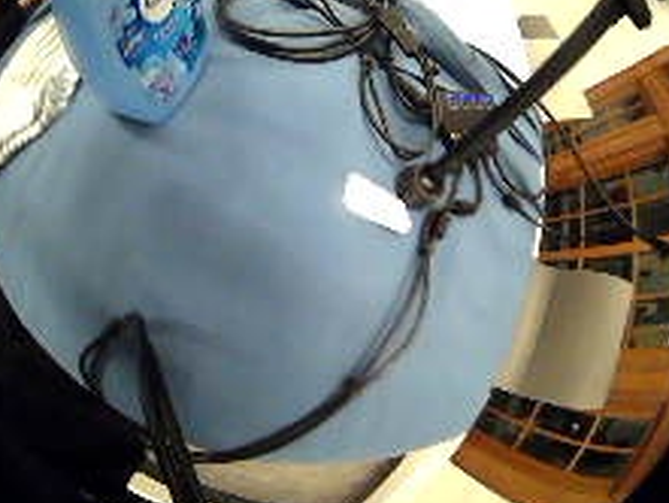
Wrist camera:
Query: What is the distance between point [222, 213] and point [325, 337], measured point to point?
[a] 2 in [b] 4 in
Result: b
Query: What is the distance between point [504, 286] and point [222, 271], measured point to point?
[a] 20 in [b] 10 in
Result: b
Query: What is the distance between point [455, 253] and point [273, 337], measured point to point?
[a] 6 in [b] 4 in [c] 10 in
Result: a
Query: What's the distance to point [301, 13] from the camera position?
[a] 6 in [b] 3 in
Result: a
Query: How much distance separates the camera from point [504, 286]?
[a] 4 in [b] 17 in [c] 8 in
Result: c
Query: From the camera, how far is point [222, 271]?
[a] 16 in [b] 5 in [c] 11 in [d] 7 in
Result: b
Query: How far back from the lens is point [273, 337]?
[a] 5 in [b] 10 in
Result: a
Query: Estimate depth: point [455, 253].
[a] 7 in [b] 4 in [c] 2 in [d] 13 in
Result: a
